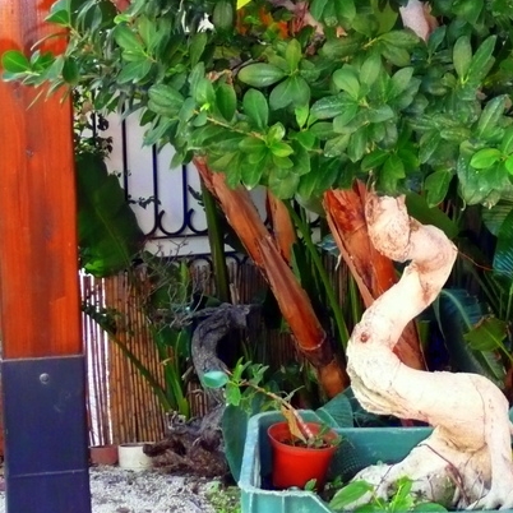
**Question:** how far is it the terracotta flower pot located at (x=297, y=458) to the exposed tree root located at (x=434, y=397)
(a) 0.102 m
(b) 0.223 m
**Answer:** (b)

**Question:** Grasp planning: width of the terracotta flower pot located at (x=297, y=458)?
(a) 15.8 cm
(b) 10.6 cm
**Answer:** (b)

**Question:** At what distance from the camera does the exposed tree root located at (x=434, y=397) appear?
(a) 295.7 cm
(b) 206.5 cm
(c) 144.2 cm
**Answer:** (b)

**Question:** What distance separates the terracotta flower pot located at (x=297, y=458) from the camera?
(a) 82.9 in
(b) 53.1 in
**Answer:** (a)

